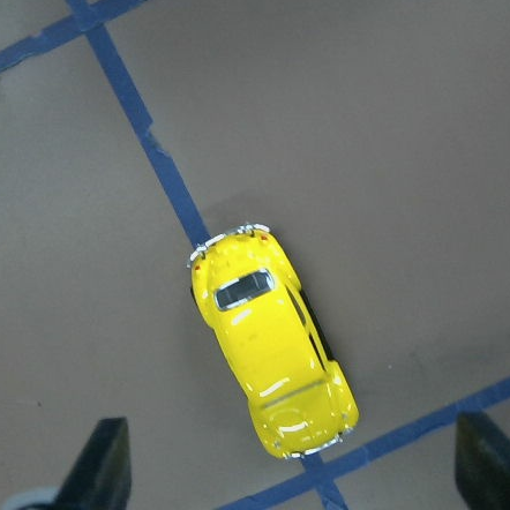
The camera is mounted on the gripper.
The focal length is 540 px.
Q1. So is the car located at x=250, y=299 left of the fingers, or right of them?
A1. The answer is left.

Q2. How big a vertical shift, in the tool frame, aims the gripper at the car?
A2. The car is 2.2cm up.

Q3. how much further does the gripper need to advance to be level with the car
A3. Close to 7.1cm.

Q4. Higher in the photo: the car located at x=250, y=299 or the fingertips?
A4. The car located at x=250, y=299 is higher in the photo.

